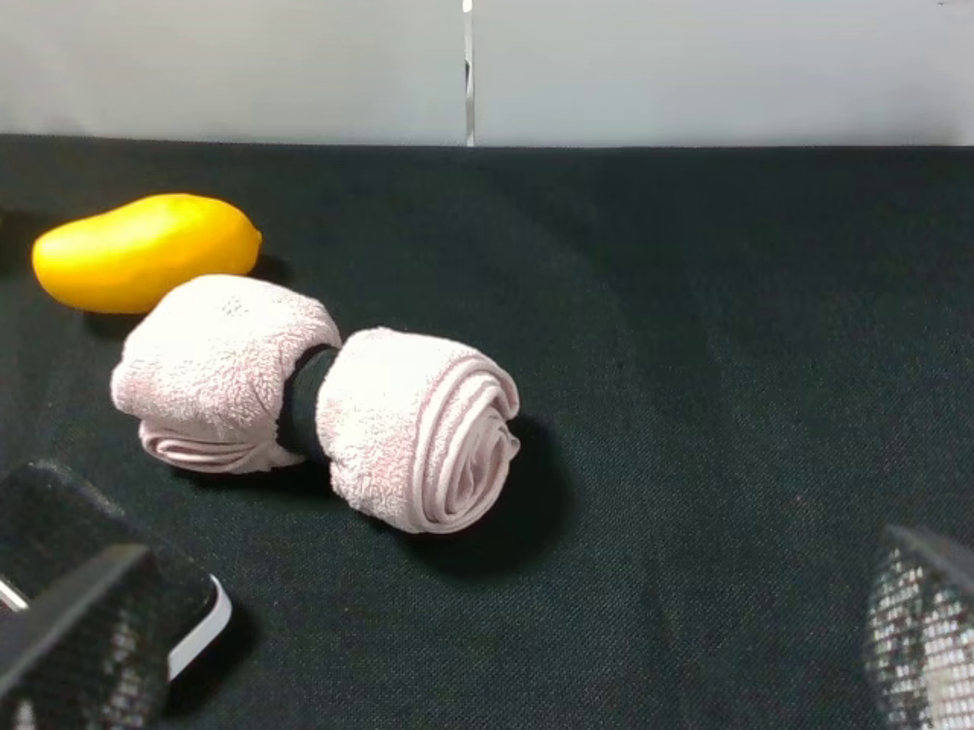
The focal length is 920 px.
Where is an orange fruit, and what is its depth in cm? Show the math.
Pixel: (145, 248)
Edge pixels: (43, 288), (250, 221)
Apparent size = √((250 - 43)² + (288 - 221)²) = 218 px
Actual size ≈ 11.6 cm
Distance from the camera = focal length × actual size / apparent size = 920 × 11.6 / 218 = 49.0 cm
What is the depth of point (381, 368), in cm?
39.9
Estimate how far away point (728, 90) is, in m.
0.66
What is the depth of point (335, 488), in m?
0.43
